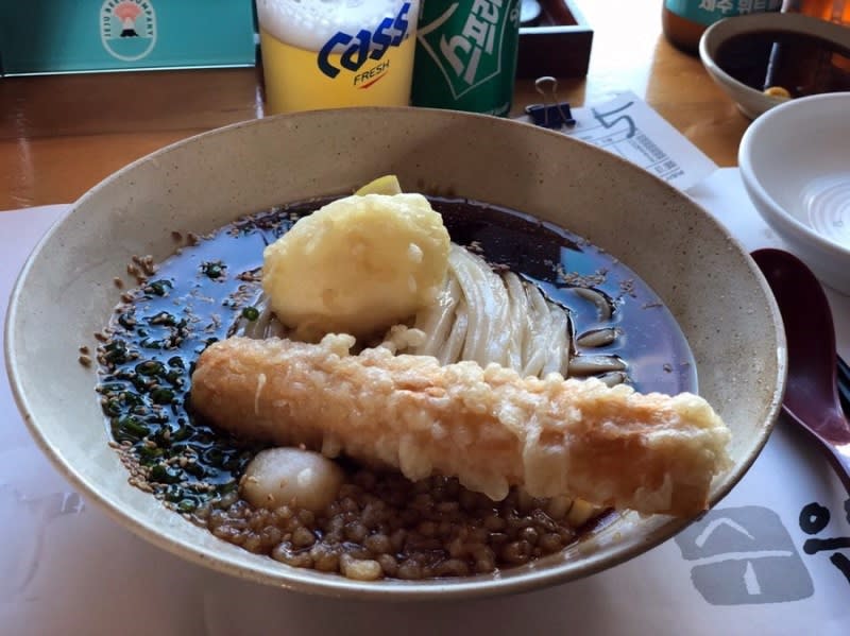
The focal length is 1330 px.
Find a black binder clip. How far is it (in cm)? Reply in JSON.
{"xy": [549, 106], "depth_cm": 56.1}
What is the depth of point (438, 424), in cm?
35.3
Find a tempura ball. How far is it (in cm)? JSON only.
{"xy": [356, 264], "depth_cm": 40.0}
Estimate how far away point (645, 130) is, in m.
0.551
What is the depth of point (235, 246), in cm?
44.4
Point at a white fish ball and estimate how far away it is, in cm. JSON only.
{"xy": [291, 479], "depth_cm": 35.8}
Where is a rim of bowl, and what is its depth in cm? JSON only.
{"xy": [349, 585], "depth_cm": 31.9}
